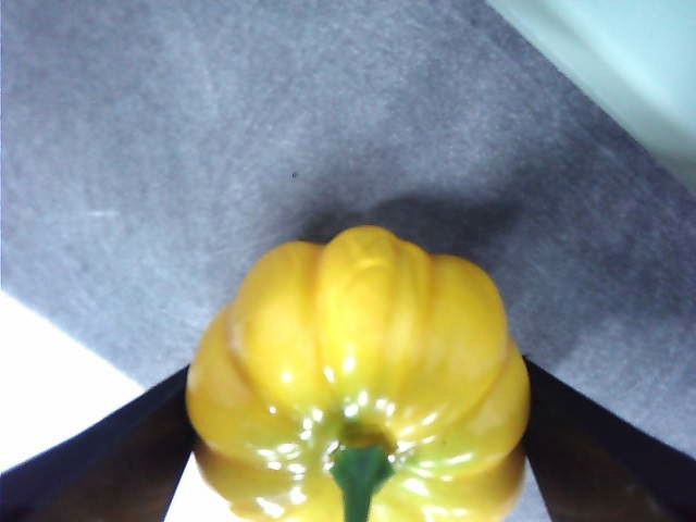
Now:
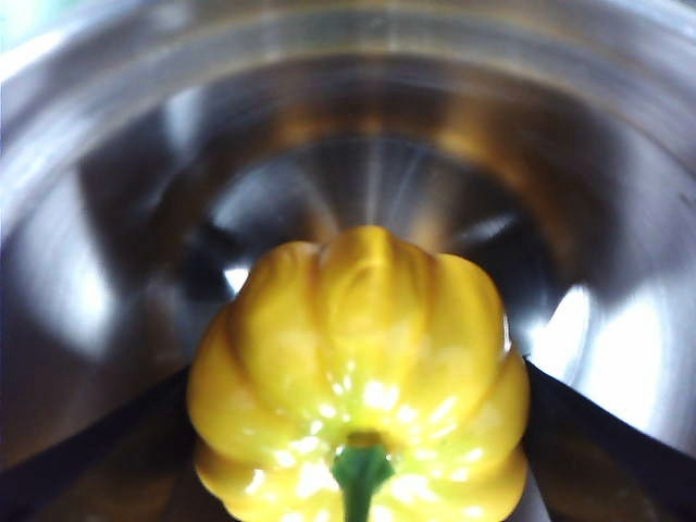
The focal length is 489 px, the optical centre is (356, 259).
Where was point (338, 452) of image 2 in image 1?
moved
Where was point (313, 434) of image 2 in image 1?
moved
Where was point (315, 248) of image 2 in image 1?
moved
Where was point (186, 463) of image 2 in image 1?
on the gripper
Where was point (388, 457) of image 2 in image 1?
moved
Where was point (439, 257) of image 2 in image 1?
moved
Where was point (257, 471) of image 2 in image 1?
moved
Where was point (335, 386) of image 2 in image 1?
moved
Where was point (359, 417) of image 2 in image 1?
moved
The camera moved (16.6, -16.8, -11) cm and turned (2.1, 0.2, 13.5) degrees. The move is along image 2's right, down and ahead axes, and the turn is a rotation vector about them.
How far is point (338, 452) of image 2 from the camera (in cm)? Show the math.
In image 1: it moved, so can't triangulate
Estimated depth ~ 9.5 cm
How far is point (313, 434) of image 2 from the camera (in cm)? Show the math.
In image 1: it moved, so can't triangulate
Estimated depth ~ 9.3 cm
